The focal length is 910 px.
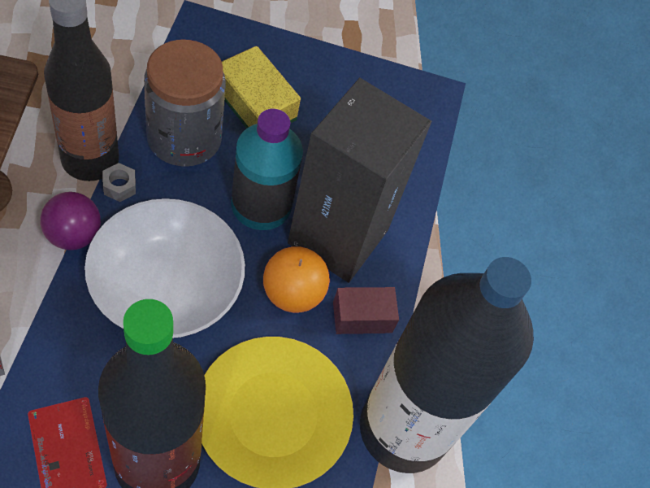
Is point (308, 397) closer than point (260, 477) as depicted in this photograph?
No

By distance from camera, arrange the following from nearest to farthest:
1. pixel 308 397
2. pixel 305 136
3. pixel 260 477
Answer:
pixel 260 477 → pixel 308 397 → pixel 305 136

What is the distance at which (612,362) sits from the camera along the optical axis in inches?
76.86

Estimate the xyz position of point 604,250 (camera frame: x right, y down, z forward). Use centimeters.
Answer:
(64.4, 1.4, 209.2)

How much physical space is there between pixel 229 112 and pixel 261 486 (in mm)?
420

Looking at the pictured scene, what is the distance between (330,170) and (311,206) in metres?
0.071

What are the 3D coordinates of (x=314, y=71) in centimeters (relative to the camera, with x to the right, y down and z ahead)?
(-1.3, -20.1, 105.7)

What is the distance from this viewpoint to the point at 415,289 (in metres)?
0.934

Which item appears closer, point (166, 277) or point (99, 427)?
point (99, 427)

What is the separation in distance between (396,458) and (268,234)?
0.269 meters

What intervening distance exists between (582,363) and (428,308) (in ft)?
4.574

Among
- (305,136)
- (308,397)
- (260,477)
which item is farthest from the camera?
(305,136)

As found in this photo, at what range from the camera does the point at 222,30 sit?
1.067 meters

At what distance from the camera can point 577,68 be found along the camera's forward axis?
2.359m

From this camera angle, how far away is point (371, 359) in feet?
2.916

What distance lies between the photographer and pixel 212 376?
0.842 metres

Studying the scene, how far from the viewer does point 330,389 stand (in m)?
0.855

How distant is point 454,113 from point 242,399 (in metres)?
0.428

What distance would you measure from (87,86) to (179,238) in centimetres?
18.0

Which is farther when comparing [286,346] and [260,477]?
[286,346]

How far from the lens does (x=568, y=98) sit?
230.3 cm

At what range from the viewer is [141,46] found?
1.039 metres

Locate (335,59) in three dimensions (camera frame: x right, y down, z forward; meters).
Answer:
(0.012, -0.217, 1.070)
